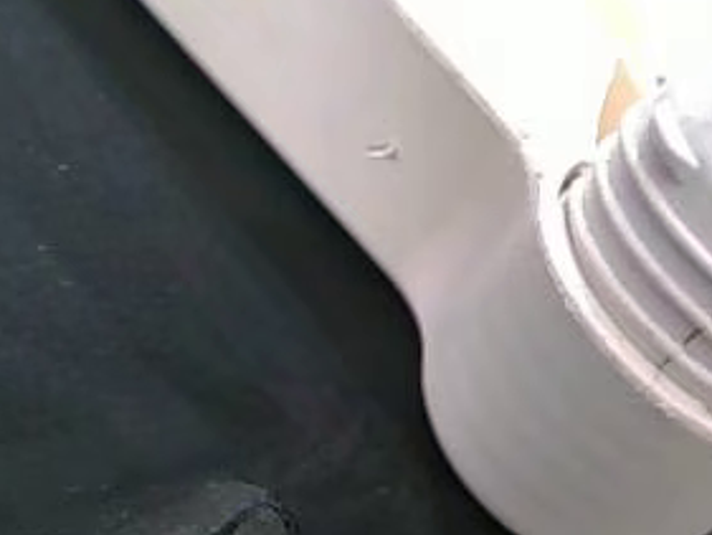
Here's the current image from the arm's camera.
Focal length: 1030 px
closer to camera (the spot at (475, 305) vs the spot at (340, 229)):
The spot at (475, 305).
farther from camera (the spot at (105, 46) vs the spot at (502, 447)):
The spot at (105, 46).
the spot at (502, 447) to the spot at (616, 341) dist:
3.0 cm.
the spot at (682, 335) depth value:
13.0 cm.
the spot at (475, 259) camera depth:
16.1 cm.
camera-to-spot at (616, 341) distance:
13.4 cm.
